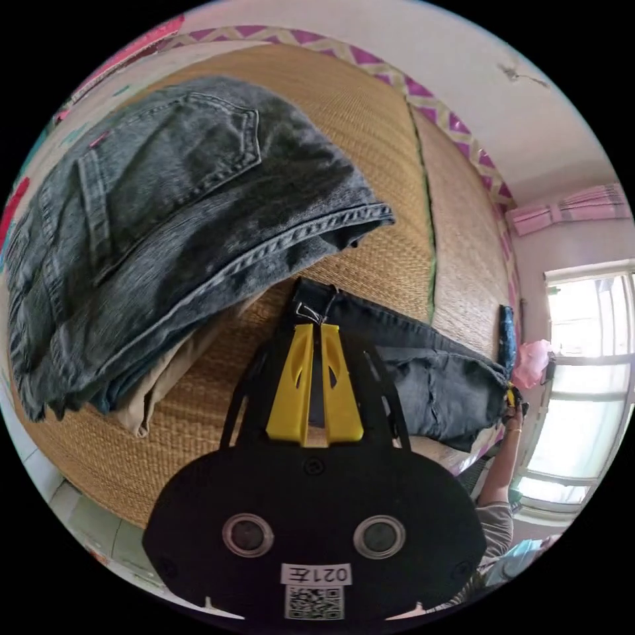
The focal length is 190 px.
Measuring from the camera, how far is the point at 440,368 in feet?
1.361

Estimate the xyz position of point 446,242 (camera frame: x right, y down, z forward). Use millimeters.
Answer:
(395, -253, 470)

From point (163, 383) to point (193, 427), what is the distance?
2.92 inches

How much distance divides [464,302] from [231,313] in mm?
647

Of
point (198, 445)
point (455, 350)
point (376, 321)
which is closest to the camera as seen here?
point (198, 445)

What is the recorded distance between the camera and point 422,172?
0.462m

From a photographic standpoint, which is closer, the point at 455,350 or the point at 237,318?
the point at 237,318

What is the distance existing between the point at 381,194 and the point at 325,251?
1.024 feet

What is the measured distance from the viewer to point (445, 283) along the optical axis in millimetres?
446

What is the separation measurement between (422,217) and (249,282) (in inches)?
19.80

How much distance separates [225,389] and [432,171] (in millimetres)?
942

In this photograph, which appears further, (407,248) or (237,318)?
(407,248)

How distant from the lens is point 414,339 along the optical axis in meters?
0.360

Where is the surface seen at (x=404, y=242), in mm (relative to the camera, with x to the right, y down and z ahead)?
(190, -181, 369)

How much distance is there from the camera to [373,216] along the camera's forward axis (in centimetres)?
15.7

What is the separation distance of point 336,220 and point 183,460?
1.170 feet

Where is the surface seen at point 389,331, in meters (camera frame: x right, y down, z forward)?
(0.132, 0.015, 0.333)

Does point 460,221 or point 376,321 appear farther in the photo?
point 460,221

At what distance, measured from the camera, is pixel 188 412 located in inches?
7.67

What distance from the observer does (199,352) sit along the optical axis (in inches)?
8.07

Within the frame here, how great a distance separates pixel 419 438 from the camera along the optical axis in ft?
1.312

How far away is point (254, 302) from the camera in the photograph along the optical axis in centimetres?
24.2

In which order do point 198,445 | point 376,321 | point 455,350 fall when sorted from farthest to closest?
point 455,350
point 376,321
point 198,445
